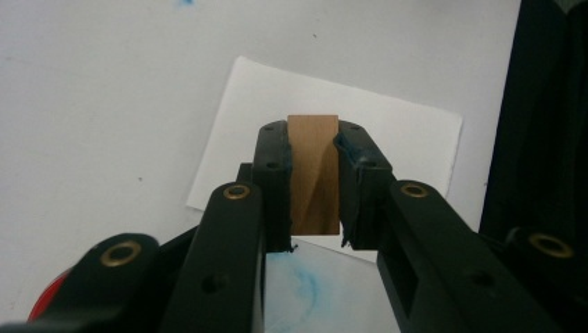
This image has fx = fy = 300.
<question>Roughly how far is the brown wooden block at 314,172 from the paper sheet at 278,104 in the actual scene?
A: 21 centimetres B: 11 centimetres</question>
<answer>B: 11 centimetres</answer>
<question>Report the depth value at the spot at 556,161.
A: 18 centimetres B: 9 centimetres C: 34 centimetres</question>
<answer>A: 18 centimetres</answer>
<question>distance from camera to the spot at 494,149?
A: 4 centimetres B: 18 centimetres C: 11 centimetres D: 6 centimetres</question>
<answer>B: 18 centimetres</answer>
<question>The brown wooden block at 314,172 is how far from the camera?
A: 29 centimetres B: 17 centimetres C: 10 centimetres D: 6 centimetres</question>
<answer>C: 10 centimetres</answer>
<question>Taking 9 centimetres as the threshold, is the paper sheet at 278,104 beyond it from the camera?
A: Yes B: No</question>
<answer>A: Yes</answer>
